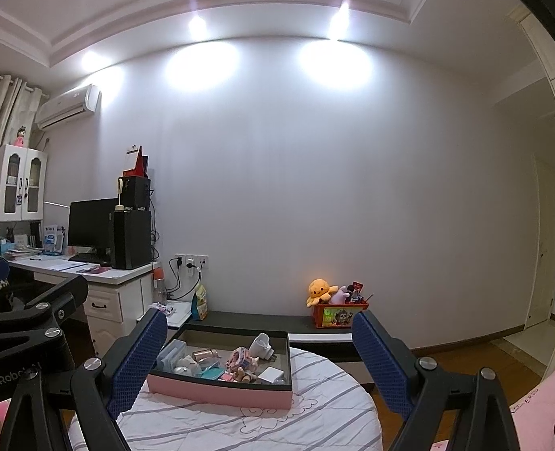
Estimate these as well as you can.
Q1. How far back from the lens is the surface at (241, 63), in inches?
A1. Depth: 62.8 inches.

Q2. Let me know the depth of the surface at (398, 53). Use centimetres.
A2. 159.6 centimetres or so.

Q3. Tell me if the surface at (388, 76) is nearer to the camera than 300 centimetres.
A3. yes

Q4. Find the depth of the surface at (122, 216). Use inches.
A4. About 49.3 inches from the camera.

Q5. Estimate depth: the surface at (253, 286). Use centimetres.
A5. 157.9 centimetres.

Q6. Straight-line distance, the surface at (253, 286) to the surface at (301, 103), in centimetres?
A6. I'd say 129.8 centimetres.

